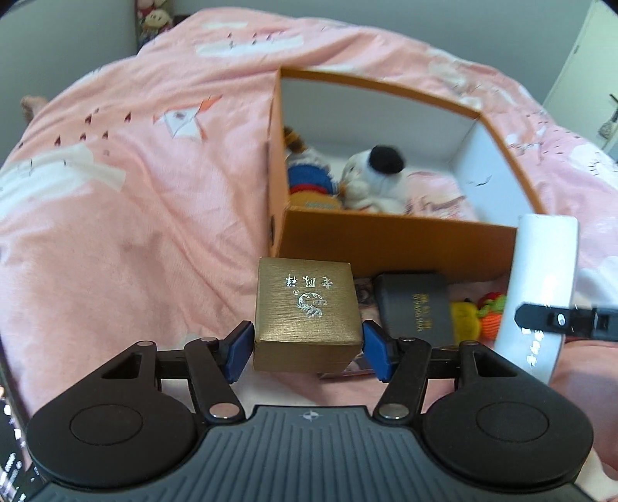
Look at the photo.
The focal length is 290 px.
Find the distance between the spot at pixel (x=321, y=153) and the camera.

That's 36.7 cm.

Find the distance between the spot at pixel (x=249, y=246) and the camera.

That's 26.6 cm.

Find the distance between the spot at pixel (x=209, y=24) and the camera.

That's 61.4 cm.

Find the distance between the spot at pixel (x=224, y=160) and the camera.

That's 30.9 cm.

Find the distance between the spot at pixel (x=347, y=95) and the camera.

That's 30.8 cm.

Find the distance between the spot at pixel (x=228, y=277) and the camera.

That's 24.4 cm.

